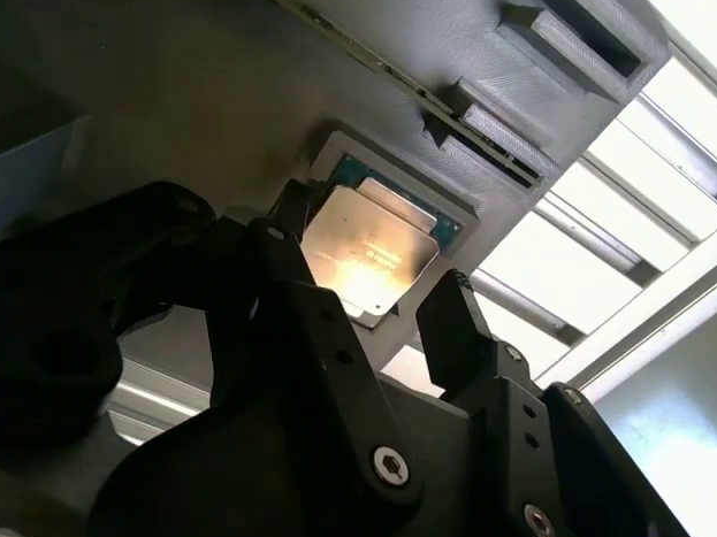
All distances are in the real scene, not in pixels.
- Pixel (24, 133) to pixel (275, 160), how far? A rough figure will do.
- 0.07 m
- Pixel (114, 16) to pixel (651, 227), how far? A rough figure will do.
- 0.20 m
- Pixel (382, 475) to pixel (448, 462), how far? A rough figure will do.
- 0.02 m
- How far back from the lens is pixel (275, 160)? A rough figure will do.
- 0.15 m
